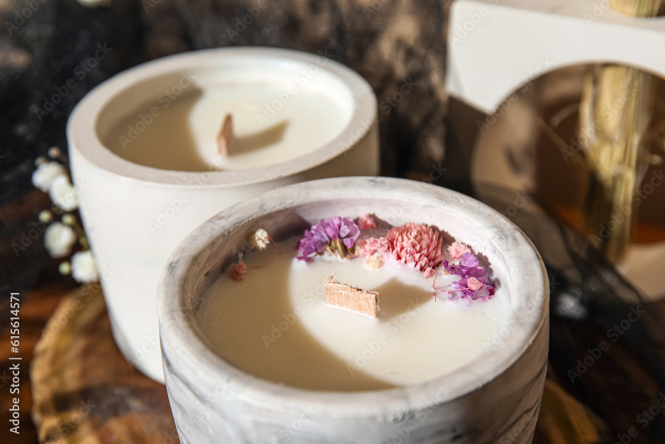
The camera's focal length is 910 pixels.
What's the distance from my viewpoint to the white wax candle at (336, 335)?
Depth: 215 mm.
Judging true size rather than image size, which is larger, the purple dried flower at (328, 237) or the candle holder rim at (330, 398)?
In real life, the candle holder rim.
Give the depth of the pink dried flower at (415, 245) relative to the camera.
The camera is 229 mm from the pink dried flower at (415, 245).
The white wax candle at (336, 335) — real length?
I'd say 73 mm.
How long is the pink dried flower at (415, 245) in actual size?
That's around 15 mm.
